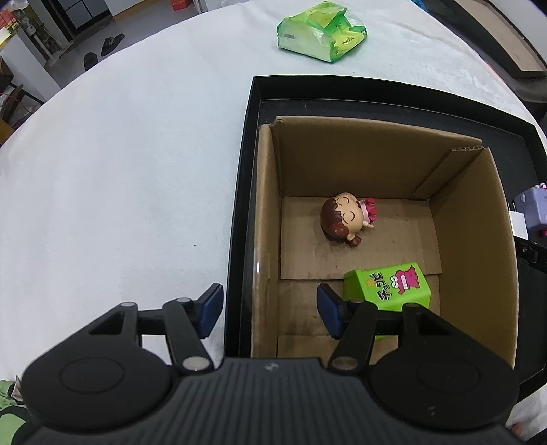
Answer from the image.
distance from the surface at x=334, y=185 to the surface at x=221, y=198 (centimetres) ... 10.5
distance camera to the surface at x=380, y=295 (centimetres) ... 14.4
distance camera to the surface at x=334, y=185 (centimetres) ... 19.5
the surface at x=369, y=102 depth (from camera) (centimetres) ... 25.3
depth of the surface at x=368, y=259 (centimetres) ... 19.6
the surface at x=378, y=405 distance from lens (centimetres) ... 4.4
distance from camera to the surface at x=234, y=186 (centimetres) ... 23.9
